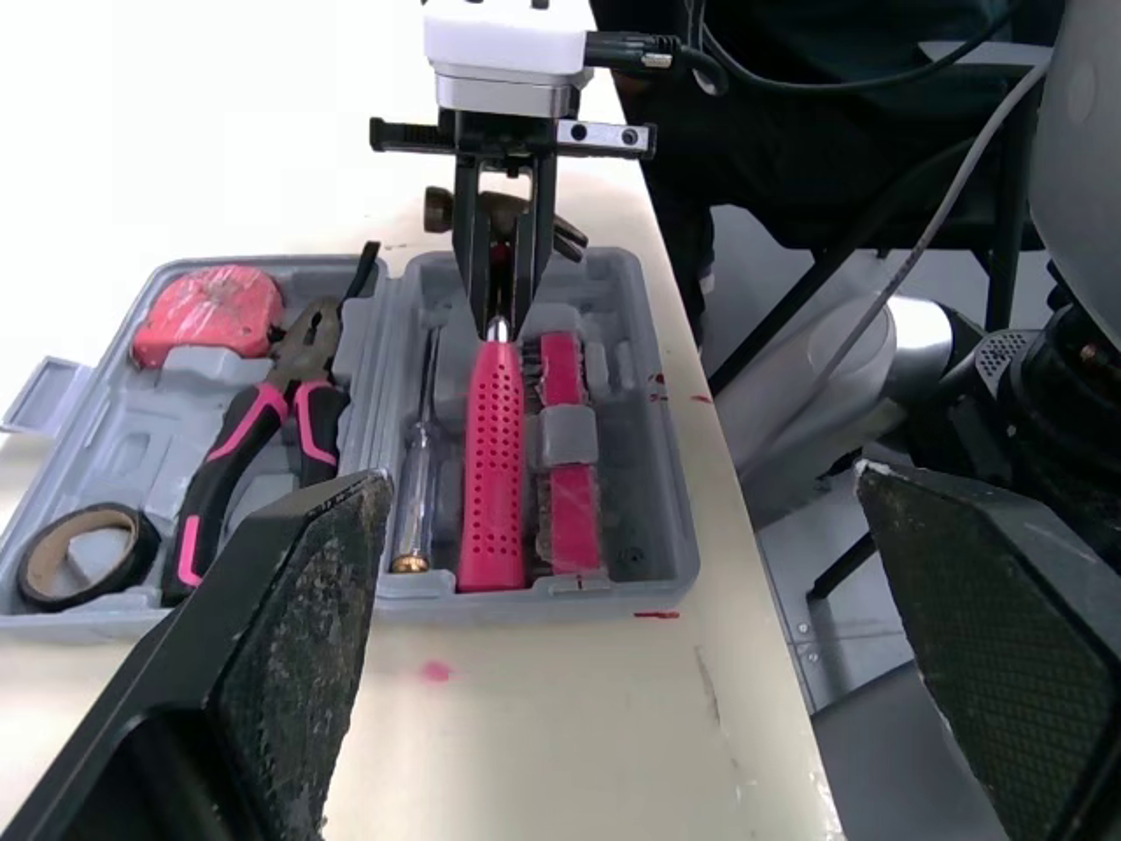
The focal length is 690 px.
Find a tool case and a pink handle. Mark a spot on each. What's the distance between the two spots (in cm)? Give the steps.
Tool case: pixel (133, 430), depth ≈ 27.6 cm
Pink handle: pixel (493, 565), depth ≈ 23.4 cm
Difference across the image ≈ 15.7 cm
Depth difference = 27.6 − 23.4 = 4.2 cm
Straight-line distance = √(difference across the image² + depth difference²) = √(15.7² + 4.2²) = 16.3 cm
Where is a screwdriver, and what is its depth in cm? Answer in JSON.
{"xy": [414, 524], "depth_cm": 24.9}
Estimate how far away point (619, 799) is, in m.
0.204
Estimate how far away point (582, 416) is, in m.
0.280
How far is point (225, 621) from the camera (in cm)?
6.0
